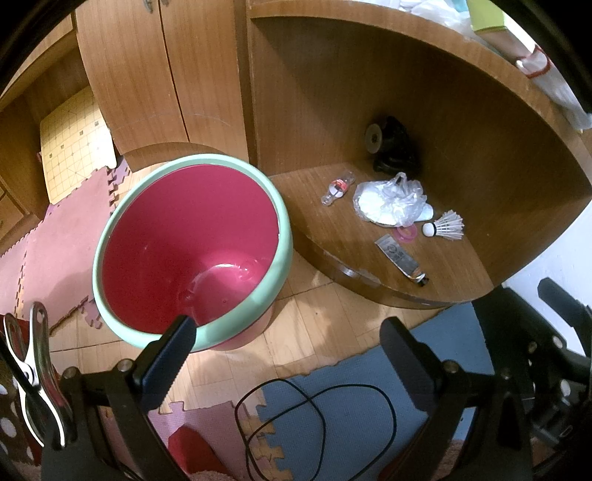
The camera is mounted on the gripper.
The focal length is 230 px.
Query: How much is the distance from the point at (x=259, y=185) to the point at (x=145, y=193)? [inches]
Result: Around 6.8 in
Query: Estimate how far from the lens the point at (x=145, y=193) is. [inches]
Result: Around 10.9 in
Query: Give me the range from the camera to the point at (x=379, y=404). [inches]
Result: Around 14.0 in
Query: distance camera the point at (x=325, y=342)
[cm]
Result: Around 42.9 cm
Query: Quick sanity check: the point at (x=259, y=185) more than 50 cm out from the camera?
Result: No
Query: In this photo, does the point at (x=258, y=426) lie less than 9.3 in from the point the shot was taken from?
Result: No
